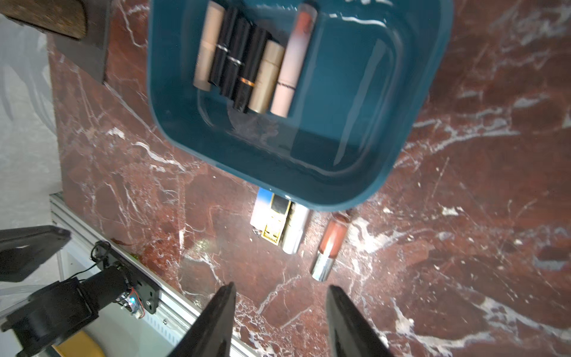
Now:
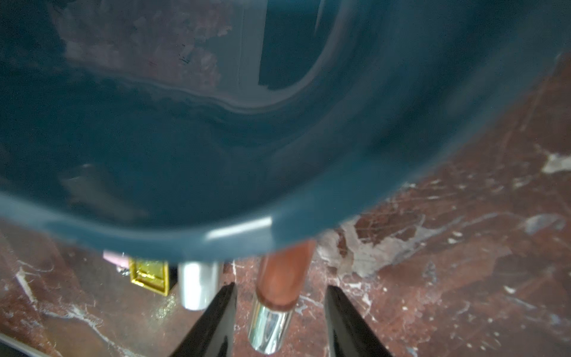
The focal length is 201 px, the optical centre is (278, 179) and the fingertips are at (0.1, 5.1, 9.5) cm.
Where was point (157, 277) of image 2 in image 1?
[274, 236]
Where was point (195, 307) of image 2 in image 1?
[289, 252]
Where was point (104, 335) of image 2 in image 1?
[216, 275]
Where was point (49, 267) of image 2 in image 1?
[202, 229]
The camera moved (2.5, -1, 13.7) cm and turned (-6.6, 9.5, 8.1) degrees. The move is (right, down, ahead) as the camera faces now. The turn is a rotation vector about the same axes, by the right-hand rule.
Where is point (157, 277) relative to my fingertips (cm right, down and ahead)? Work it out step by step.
Same point in image 1: (274, 236)
Lens distortion: small
Corrected for the turn = (274, 236) rotated by (6.6, -9.5, -8.1) degrees = (247, 215)
Parallax in x = 247 - 157 = 90 px
Pixels from centre = 247 - 278 = -31 px
Depth = (focal length · move right - pixels from centre · move ahead) / parallax = (201 · 2.5 - (-31) · 13.7) / 90 = (502.5 - (-424.7)) / 90 = 927.2 / 90 = 10.3 cm
Right of the camera ≈ -6.2 cm
Down from the camera ≈ 4.7 cm
From the fingertips = (right, down, depth) - fingertips = (-6.2, 4.7, 10.3) - (0.1, 5.1, 9.5) = (-6.3, -0.4, 0.8) cm
Between the fingers? no
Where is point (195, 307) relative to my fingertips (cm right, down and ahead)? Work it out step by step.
Same point in image 1: (289, 252)
Lens distortion: small
Corrected for the turn = (289, 252) rotated by (6.6, -9.5, -8.1) degrees = (264, 227)
Parallax in y = 227 - 307 = -80 px
Pixels from centre = 227 - 179 = 48 px
Depth = (focal length · move down - pixels from centre · move ahead) / parallax = (201 · (-1) - 48 · 13.7) / (-80) = (-201 - 657.6) / (-80) = -858.6 / (-80) = 10.7 cm
Right of the camera ≈ -4.4 cm
Down from the camera ≈ 6.4 cm
From the fingertips = (right, down, depth) - fingertips = (-4.4, 6.4, 10.7) - (0.1, 5.1, 9.5) = (-4.5, 1.3, 1.2) cm
Between the fingers? maybe
